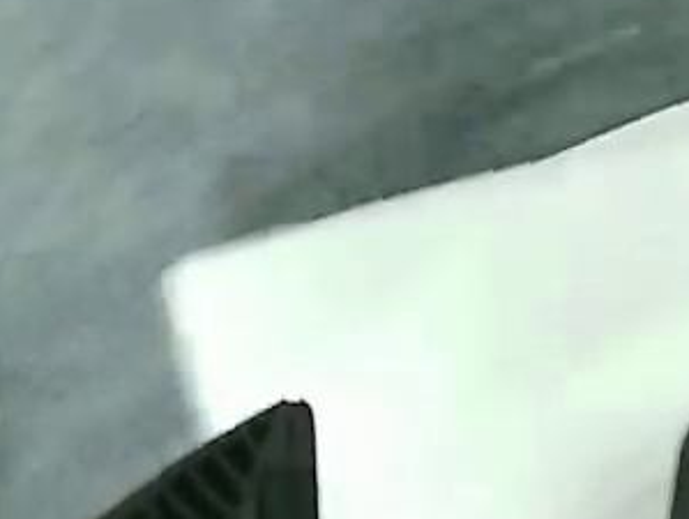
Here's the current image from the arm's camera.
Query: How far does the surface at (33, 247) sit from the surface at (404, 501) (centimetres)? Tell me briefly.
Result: 8 cm
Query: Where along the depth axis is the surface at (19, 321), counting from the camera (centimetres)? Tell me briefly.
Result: About 19 cm from the camera.
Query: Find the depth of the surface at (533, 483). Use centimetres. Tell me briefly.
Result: Estimated at 18 cm.
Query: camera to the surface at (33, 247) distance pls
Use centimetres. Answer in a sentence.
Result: Its depth is about 19 cm.
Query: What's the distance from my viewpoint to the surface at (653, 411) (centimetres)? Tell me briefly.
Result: 17 cm, roughly.
